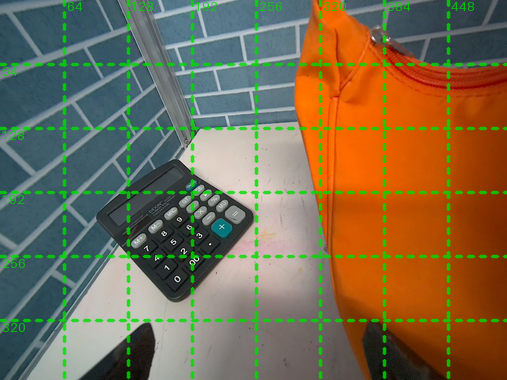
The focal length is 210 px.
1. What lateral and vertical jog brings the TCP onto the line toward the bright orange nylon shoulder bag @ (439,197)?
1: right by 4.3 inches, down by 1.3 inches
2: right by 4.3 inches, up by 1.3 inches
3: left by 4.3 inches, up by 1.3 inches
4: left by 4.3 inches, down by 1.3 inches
2
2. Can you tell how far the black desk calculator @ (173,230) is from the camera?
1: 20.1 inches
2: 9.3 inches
2
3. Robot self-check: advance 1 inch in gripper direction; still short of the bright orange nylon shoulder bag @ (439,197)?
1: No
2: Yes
2
